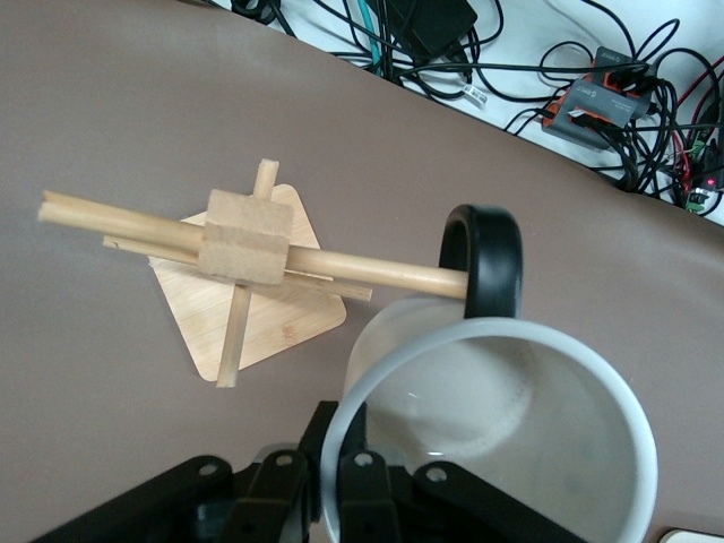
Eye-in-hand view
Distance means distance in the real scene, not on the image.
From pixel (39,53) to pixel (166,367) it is 32.4 cm.
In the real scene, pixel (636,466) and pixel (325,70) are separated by 47.7 cm, point to point.
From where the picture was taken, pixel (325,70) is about 48.7 cm away.
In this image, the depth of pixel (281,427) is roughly 45.9 cm.
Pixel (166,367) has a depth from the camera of 43.3 cm.
